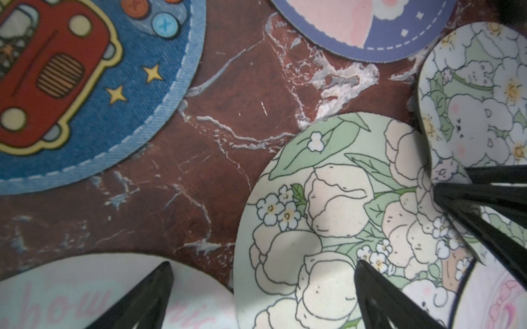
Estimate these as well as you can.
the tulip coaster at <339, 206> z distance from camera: 120 millimetres.
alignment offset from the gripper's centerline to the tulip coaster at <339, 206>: Right by 50 millimetres, then up by 11 millimetres.
